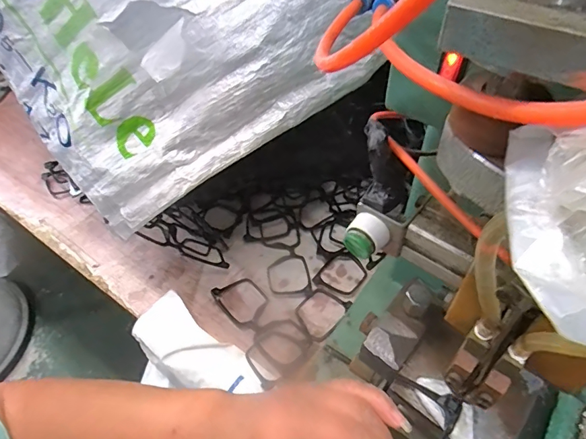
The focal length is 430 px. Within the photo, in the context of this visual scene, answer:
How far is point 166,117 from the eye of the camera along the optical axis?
0.407m

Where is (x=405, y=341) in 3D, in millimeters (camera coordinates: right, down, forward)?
(78, 84, 298)

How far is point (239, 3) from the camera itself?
0.367 meters

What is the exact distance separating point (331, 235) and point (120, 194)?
0.280m

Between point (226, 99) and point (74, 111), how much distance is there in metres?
0.149

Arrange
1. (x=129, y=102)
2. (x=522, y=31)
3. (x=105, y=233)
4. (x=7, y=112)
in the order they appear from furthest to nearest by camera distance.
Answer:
(x=7, y=112), (x=105, y=233), (x=129, y=102), (x=522, y=31)

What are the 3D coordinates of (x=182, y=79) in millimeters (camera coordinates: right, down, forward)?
(-99, -124, 385)

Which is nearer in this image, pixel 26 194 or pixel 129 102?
pixel 129 102

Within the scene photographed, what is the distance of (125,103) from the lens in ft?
1.304

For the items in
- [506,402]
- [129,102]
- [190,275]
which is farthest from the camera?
[190,275]

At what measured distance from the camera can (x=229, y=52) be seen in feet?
1.241

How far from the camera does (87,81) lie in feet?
1.272

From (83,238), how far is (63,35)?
318 mm

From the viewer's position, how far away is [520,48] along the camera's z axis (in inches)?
4.80

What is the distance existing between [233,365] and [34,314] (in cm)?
117.6

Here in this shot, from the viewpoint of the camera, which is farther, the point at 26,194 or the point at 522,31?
the point at 26,194

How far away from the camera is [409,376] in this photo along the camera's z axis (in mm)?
290

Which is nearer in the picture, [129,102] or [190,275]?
[129,102]

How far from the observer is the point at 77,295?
140.3 centimetres

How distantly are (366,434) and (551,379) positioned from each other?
100 mm

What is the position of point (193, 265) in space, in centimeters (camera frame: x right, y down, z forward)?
(-13.3, 6.2, 57.9)

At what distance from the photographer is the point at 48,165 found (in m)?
0.685

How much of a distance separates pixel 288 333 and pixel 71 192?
0.409 metres
